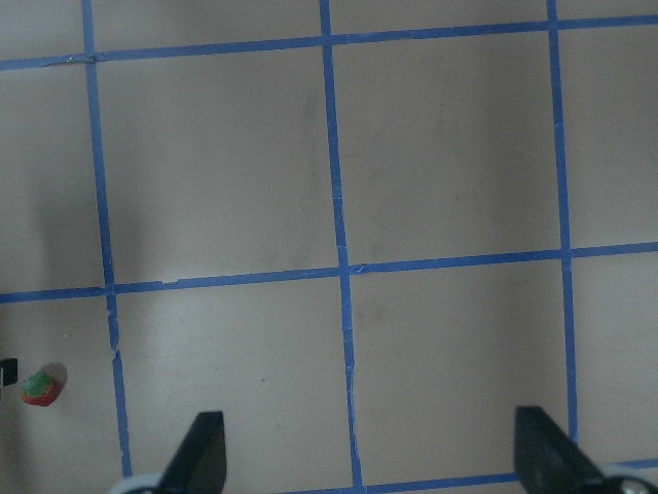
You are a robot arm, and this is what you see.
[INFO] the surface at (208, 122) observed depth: 49.1 cm
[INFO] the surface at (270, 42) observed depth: 48.9 cm
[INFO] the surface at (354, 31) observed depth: 49.1 cm
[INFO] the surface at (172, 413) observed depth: 50.2 cm
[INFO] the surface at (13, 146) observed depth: 48.7 cm
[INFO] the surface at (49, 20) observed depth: 48.3 cm
